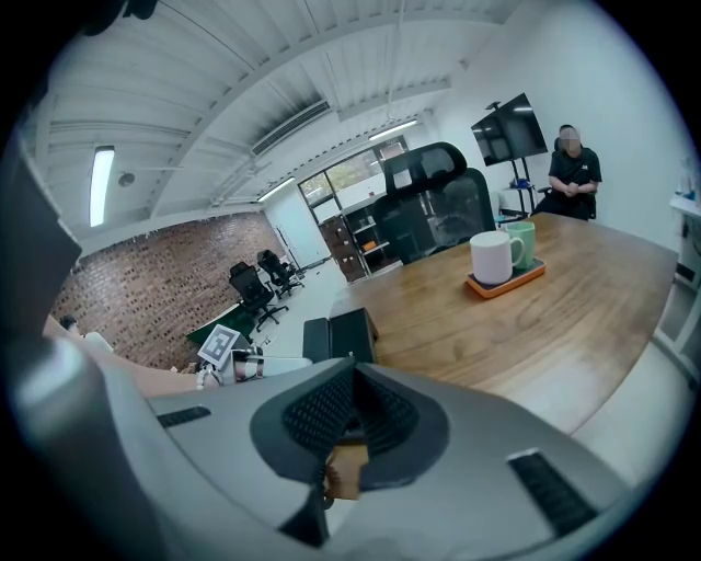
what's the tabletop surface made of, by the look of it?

brown wood grain

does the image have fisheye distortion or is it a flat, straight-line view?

strong fisheye distortion

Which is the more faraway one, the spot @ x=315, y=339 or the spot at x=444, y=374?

the spot @ x=315, y=339

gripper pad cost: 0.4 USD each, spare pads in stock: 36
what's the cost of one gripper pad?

Each gripper pad costs 0.4 USD.

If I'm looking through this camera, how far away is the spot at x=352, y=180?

approx. 12.9 feet

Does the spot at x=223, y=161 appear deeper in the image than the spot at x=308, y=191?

no

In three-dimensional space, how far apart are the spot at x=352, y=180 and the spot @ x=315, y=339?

approx. 14.9 feet

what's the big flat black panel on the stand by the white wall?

a TV or display screen

